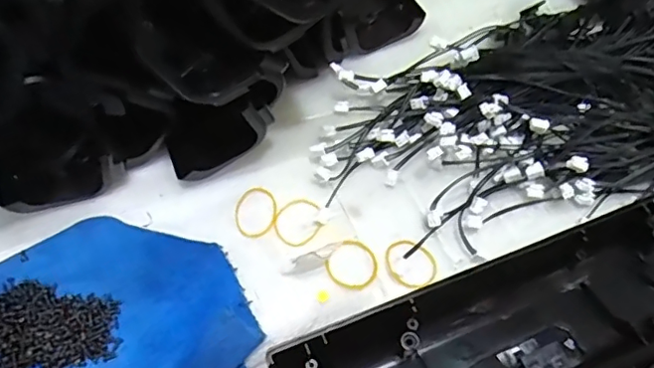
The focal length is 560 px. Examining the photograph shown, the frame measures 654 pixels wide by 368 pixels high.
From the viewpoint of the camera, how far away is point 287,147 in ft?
1.206

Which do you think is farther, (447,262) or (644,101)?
(644,101)

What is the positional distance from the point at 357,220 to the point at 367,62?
0.129m

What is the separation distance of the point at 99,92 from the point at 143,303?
11.5cm

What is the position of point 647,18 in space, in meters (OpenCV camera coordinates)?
(0.225, -0.116, 0.393)

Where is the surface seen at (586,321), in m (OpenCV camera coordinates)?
(0.141, 0.075, 0.304)

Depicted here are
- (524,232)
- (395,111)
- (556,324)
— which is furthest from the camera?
(395,111)

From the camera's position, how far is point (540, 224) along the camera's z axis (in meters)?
0.336

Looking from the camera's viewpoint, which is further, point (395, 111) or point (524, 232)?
point (395, 111)

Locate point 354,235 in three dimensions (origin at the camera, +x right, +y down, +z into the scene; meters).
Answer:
(0.016, 0.030, 0.333)

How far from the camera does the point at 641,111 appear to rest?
0.365 meters

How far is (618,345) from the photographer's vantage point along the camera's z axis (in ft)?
0.956

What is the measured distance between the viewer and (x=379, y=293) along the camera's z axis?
0.315m

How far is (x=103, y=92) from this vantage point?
30.0 cm

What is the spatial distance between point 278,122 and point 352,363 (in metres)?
0.163

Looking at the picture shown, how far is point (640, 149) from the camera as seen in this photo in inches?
14.12

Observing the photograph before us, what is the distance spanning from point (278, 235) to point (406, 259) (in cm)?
7.5

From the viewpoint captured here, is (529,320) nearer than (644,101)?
Yes

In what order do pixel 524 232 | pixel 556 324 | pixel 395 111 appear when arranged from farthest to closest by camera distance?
pixel 395 111, pixel 524 232, pixel 556 324

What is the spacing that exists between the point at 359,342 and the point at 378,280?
4.2cm

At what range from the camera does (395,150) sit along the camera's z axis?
36.2 cm

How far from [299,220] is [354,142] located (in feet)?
0.209

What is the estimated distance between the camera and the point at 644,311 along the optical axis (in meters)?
0.302
